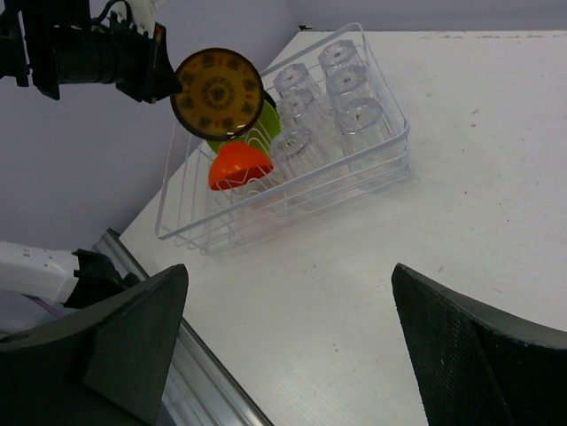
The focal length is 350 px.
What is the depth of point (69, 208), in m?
0.75
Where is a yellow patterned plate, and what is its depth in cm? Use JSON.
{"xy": [219, 104], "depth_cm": 55.0}
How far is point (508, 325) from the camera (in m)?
0.08
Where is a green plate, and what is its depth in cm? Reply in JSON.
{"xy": [267, 128], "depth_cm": 62.5}
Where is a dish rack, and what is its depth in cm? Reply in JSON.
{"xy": [205, 219], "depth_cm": 51.0}
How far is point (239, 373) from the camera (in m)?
0.47
